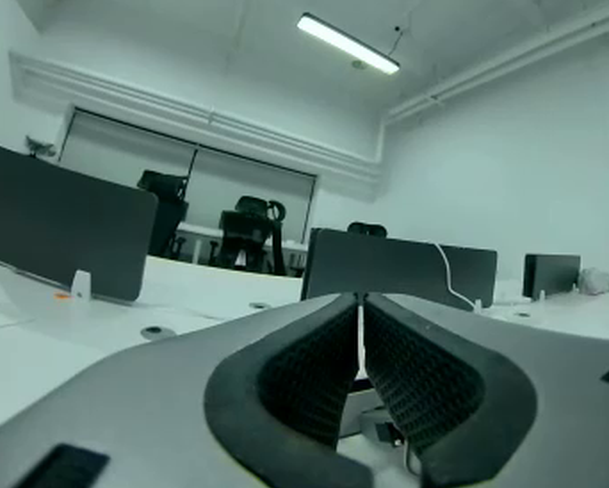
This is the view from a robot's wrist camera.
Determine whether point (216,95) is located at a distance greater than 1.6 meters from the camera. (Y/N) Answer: Y
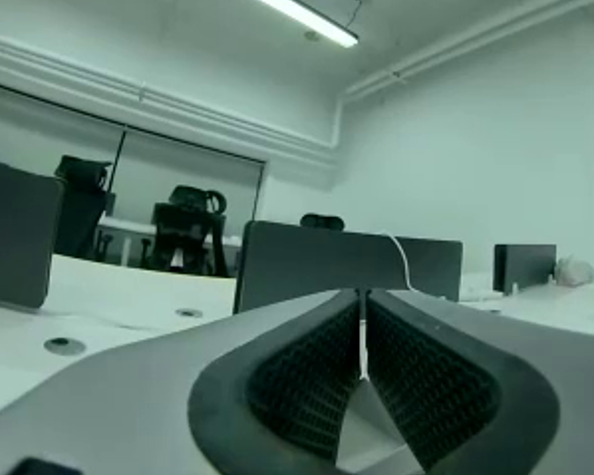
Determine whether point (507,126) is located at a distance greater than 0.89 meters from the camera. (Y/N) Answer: Y
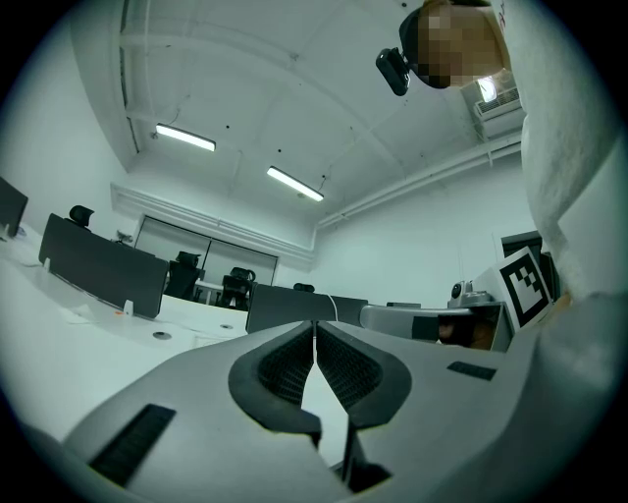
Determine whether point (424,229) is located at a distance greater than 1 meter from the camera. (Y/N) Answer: Y
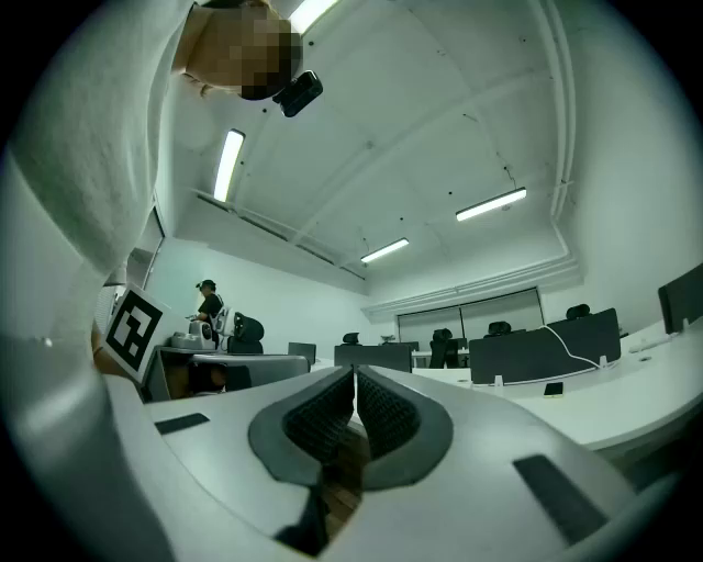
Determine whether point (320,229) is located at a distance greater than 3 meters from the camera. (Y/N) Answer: Y
